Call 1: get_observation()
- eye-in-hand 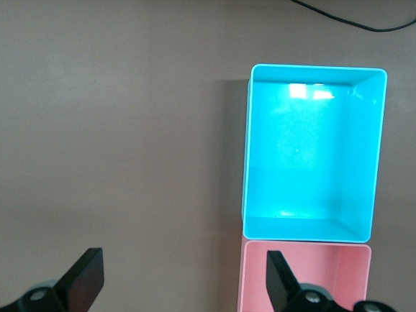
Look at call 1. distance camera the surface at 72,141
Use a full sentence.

The distance between the lens and the surface at 72,141 is 59.8 cm.

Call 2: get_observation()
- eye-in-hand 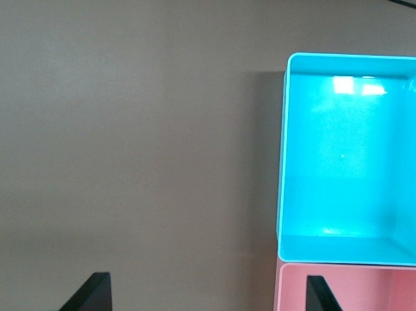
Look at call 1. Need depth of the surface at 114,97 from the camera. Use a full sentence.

The surface at 114,97 sits 58.8 cm from the camera.

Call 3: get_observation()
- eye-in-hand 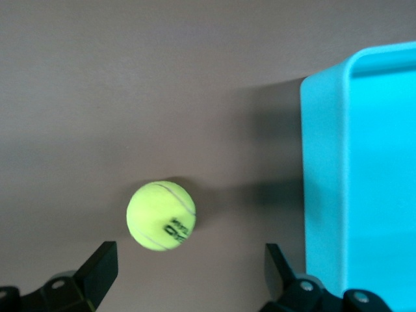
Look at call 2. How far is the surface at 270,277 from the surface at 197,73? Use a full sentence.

Going straight from the surface at 270,277 to the surface at 197,73 covers 39.9 cm.

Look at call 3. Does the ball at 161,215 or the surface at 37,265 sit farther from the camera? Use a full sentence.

Of the ball at 161,215 and the surface at 37,265, the more distant from the viewpoint is the surface at 37,265.

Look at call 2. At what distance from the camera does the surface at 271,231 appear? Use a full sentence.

From the look of it, the surface at 271,231 is 60.5 cm from the camera.

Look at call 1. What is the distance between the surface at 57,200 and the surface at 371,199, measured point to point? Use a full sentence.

The vector from the surface at 57,200 to the surface at 371,199 has a length of 64.3 cm.

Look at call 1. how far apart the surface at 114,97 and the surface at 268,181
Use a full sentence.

distance from the surface at 114,97 to the surface at 268,181 is roughly 37.6 cm

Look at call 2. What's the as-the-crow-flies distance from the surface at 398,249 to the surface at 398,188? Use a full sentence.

The distance separating the surface at 398,249 and the surface at 398,188 is roughly 10.9 cm.

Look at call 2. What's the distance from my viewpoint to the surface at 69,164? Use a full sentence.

The z-distance from the camera to the surface at 69,164 is 62.5 cm.

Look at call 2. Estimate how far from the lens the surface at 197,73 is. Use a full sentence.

The camera sees the surface at 197,73 at a depth of 59.2 cm.

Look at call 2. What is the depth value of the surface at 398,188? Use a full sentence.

The surface at 398,188 sits 57.7 cm from the camera.

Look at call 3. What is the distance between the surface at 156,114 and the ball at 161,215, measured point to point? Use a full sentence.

The ball at 161,215 lies at a distance from the surface at 156,114 of about 10.5 cm.

